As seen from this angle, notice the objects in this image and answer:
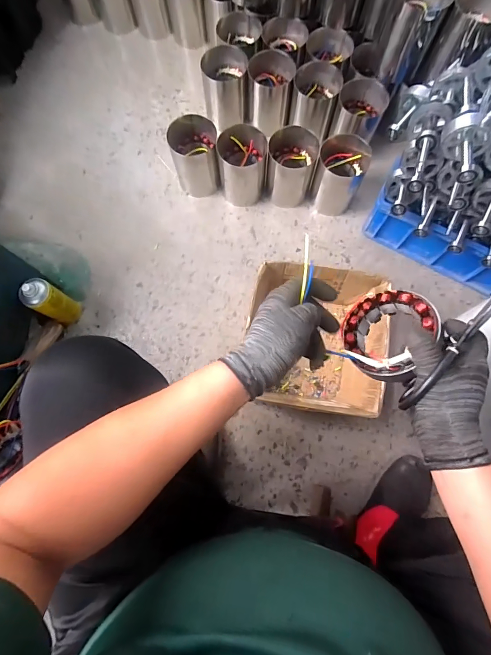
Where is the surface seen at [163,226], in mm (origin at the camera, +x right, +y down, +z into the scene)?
(-217, -268, 922)

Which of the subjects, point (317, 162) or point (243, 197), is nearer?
point (317, 162)

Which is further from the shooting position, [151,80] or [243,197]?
[151,80]

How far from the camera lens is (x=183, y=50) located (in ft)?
3.574

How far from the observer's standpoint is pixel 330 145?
806mm

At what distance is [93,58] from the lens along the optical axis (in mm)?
1087

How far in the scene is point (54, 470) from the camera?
0.294 meters

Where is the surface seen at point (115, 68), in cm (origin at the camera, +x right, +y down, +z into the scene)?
(-40.5, -80.6, 108.1)

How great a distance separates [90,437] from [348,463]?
2.089ft

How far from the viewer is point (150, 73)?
3.504 ft

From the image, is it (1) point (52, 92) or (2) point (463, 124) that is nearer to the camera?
(2) point (463, 124)

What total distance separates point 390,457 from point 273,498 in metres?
0.276

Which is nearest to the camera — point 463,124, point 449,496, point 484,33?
point 449,496

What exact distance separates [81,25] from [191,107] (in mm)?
457

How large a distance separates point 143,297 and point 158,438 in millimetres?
619

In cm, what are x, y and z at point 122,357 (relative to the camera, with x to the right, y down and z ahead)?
(-14.6, 3.5, 41.0)

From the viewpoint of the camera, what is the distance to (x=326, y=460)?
79.1 cm

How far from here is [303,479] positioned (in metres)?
0.781

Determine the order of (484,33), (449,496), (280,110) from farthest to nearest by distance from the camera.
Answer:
(280,110)
(484,33)
(449,496)

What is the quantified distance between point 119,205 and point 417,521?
0.991 m

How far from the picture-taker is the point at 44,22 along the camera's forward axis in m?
1.081

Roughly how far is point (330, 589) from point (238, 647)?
0.100 m

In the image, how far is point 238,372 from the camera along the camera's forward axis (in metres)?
0.347
